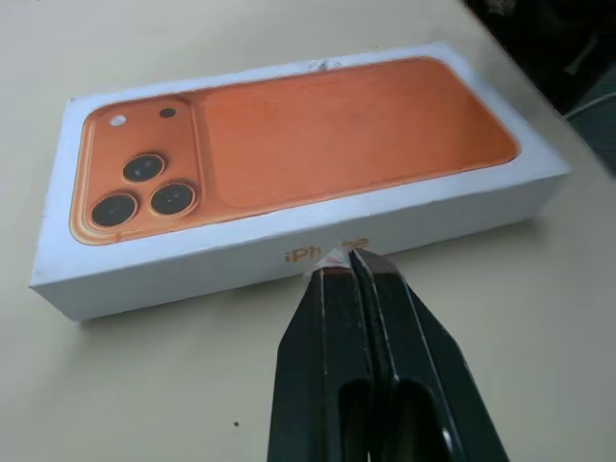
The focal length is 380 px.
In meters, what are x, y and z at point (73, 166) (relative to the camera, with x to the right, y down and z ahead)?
(-0.085, -0.024, 0.138)

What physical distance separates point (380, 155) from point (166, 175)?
78mm

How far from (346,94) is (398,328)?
0.12 meters

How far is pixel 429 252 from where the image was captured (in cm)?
14.6

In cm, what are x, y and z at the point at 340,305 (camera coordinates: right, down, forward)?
(0.6, 1.4, 7.0)

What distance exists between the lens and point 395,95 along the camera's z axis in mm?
163

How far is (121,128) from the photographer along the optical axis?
0.493ft

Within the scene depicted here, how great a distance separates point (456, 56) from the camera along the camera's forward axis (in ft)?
0.61

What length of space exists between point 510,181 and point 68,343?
16.2cm

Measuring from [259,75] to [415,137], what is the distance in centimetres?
7.6

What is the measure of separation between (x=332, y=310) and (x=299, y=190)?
0.07 meters

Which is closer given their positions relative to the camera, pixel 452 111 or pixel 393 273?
pixel 393 273

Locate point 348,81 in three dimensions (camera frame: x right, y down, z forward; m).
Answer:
(0.019, -0.067, 0.169)

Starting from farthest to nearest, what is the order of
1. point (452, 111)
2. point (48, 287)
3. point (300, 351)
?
1. point (452, 111)
2. point (48, 287)
3. point (300, 351)

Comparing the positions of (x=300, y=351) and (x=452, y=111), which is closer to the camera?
(x=300, y=351)

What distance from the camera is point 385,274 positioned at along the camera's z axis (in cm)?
7.7

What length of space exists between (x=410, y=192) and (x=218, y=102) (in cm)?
8.8

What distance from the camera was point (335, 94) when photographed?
16.2 centimetres

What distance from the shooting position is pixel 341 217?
12.2 cm

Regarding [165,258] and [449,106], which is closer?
[165,258]

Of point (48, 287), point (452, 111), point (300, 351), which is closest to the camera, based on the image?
point (300, 351)

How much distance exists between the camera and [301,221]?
0.12m

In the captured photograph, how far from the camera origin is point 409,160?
13.8 cm
